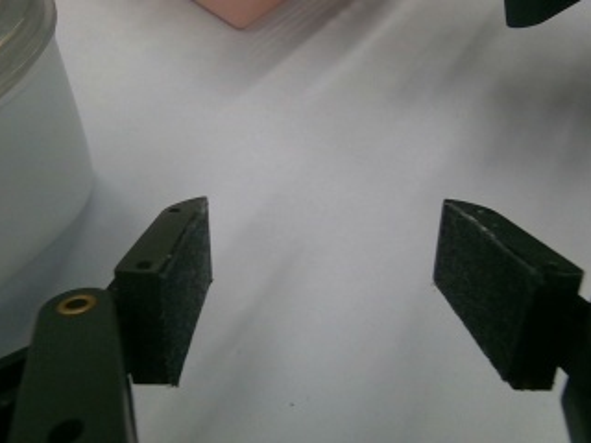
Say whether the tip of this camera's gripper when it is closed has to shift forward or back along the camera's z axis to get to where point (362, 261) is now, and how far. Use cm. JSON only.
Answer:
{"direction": "forward", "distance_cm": 6.9}

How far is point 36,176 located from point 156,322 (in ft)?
0.264

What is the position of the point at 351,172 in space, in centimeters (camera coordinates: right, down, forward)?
(2.8, -2.5, 20.2)

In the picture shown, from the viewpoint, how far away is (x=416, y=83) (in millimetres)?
243

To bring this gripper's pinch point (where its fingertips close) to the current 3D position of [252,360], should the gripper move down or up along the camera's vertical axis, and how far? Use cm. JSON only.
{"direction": "down", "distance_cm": 5.0}

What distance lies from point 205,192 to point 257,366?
7.8 centimetres

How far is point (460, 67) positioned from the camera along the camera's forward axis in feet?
0.851

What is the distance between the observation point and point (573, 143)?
247mm

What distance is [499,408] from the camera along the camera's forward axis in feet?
0.532

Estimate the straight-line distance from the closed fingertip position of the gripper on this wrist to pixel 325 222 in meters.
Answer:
0.074

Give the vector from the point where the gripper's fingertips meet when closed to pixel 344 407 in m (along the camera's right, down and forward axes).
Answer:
(0.011, 0.067, 0.037)

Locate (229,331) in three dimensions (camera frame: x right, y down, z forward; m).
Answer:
(-0.025, 0.042, 0.153)

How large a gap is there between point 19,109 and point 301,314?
11.7 cm

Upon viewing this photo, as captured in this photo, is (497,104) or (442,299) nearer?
(442,299)

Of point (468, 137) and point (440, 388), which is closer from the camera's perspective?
point (440, 388)

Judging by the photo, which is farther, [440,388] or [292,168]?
[292,168]

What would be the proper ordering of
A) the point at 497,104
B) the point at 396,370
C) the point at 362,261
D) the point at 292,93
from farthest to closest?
the point at 497,104 → the point at 292,93 → the point at 362,261 → the point at 396,370

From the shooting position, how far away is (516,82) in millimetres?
264

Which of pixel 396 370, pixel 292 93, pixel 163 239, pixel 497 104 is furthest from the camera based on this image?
pixel 497 104

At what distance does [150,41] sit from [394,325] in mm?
192

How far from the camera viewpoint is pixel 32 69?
0.315ft

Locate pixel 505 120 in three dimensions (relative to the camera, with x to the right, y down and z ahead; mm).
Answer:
(126, -61, 244)

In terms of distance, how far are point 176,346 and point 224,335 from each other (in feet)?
0.257

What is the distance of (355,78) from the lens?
9.23 inches

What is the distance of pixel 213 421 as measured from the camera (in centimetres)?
13.8

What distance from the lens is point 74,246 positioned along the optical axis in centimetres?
15.5

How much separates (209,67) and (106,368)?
0.627 ft
